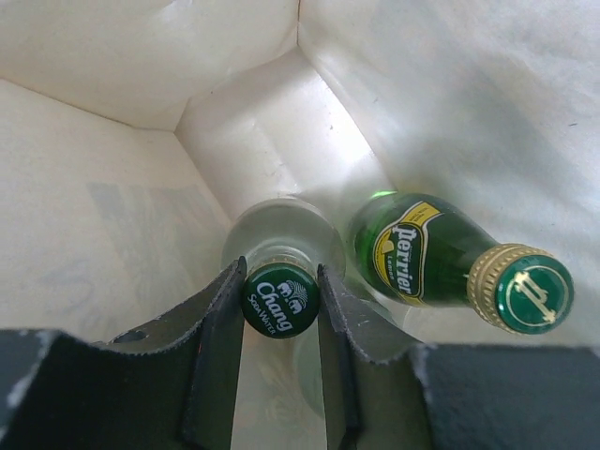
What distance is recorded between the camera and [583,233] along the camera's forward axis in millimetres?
159

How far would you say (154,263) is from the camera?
0.153 meters

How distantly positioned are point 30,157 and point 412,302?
16.9cm

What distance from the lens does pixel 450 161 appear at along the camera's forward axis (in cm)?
21.4

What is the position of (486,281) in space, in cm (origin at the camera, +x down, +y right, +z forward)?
(1.7, 5.9, 11.5)

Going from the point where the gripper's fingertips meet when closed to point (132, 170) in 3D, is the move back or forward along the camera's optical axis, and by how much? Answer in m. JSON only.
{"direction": "forward", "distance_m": 0.036}

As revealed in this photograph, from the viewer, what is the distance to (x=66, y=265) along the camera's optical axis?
108 mm

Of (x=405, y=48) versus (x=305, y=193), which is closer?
(x=405, y=48)

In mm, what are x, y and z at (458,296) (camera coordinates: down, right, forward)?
(26, 60, 138)

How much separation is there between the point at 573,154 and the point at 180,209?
0.190 meters

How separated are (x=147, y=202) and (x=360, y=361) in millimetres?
170

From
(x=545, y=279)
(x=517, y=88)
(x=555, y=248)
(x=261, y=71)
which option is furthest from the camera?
(x=261, y=71)

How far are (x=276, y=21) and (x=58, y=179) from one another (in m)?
0.152

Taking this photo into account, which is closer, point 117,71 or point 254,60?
point 117,71

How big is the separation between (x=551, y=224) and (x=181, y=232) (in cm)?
18.5

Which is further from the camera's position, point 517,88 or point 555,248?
point 555,248

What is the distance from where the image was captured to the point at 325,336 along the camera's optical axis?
3.06 inches

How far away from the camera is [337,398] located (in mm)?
30

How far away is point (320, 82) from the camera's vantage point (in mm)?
282

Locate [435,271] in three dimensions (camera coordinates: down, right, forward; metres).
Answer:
(0.018, 0.057, 0.152)

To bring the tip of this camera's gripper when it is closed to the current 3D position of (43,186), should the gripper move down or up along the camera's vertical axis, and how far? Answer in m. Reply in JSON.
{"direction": "up", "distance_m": 0.031}

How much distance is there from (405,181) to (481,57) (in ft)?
0.467

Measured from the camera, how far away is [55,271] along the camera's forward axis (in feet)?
0.338

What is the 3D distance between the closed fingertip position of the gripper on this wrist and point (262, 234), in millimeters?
26

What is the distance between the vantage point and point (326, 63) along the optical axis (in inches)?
10.22

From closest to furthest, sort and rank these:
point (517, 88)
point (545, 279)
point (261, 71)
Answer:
point (545, 279) → point (517, 88) → point (261, 71)

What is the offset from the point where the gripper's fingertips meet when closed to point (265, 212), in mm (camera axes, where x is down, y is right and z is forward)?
(-25, -10, 25)
